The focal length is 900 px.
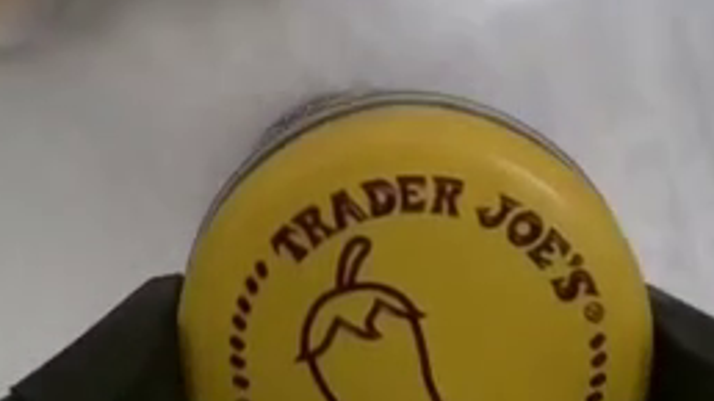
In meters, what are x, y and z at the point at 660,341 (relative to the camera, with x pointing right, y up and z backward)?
(0.030, -0.014, -0.092)

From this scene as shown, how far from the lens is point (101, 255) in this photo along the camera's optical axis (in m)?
0.203

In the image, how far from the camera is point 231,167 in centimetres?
20.1

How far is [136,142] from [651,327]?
0.448 feet

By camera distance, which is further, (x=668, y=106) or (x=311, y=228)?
(x=668, y=106)

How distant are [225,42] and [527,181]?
0.127 meters

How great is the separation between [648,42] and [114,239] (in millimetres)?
127

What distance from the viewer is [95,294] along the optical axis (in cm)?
20.6

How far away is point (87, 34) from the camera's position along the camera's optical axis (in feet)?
0.633

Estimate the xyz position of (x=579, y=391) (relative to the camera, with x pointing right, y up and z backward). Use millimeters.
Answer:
(20, -18, -85)

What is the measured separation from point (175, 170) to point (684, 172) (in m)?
0.115

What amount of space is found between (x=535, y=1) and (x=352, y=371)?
0.440ft

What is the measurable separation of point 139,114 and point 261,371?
0.411 ft

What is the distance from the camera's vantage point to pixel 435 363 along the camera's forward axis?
8.3 cm

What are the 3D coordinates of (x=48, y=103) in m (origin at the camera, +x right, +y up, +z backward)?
(-0.069, 0.021, -0.196)

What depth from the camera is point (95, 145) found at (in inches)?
7.80

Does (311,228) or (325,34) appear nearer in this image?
(311,228)

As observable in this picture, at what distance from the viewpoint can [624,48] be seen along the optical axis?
201 mm

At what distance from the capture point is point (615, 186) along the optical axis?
20.7 centimetres

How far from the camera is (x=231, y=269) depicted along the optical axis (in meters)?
0.082
